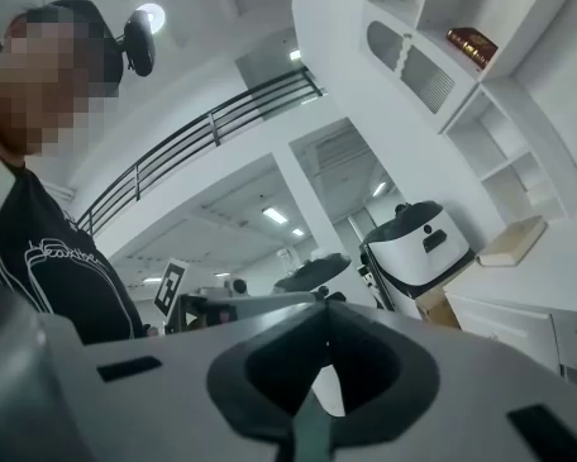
Question: Can you tell me which is farther away, the point at 252,276 or the point at 171,251?
Answer: The point at 252,276.

Question: Report the depth value at the point at 163,241.
Answer: 3.14 m.

Question: Is the point at 466,180 less than 1.3 m away from where the picture was taken?
Answer: Yes.

Question: What's the z-distance of the point at 213,306 from the camera?
Answer: 0.17 m.

Question: How much further from the camera does the point at 290,151 appear to be than the point at 463,229?
Answer: 0.96 m.

